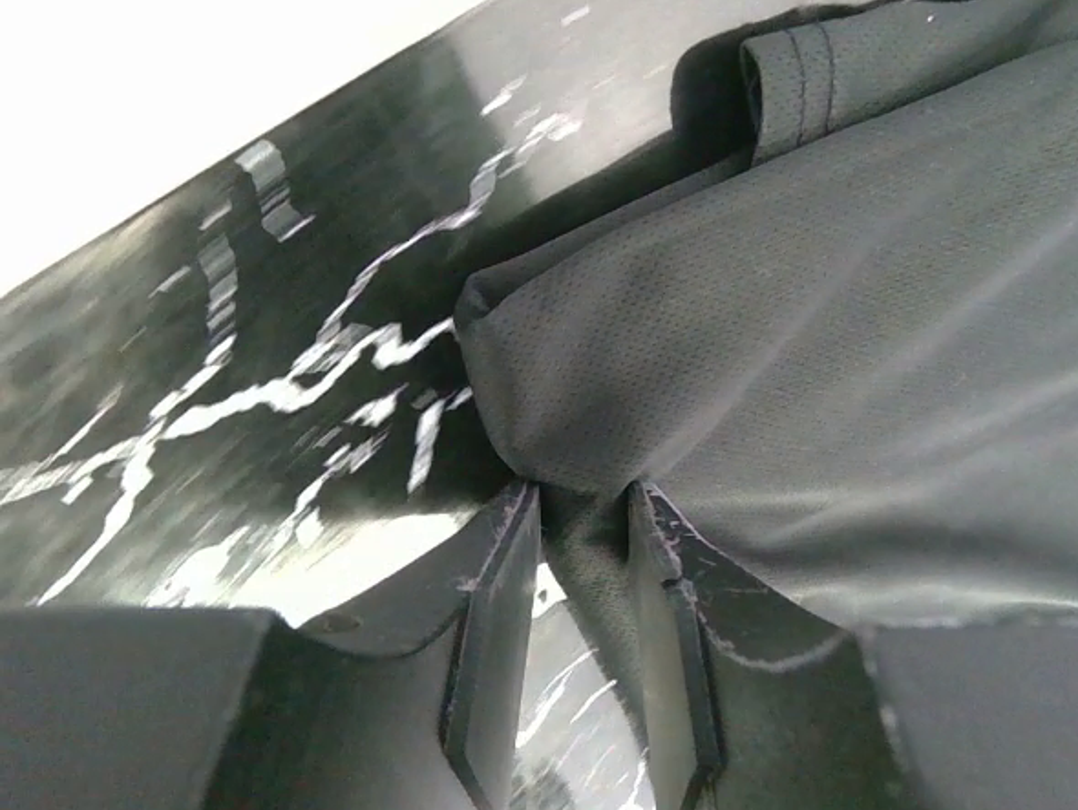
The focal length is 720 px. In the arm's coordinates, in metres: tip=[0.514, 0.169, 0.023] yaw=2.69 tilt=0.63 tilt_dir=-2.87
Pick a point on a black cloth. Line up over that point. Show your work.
Black cloth: at (879, 351)
Where the gripper would land: (578, 501)
Gap right in the image: about 0.073 m
Gap up in the image: about 0.024 m
Image right, in the arm's axes = (cos(yaw), sin(yaw)) = (cos(2.69), sin(2.69)) = (-0.900, 0.436)
Image up, in the arm's axes = (-sin(yaw), cos(yaw)) = (-0.436, -0.900)
Move = gap right * image right + gap up * image up = 0.073 * (-0.900, 0.436) + 0.024 * (-0.436, -0.900) = (-0.076, 0.010) m
Goal = tip + move = (0.514, 0.169) + (-0.076, 0.010) = (0.438, 0.179) m
Length of the move = sqrt((-0.076)^2 + 0.010^2) = 0.077 m
Lined up before moving (within 0.02 m)? 0.077 >= 0.02, so no
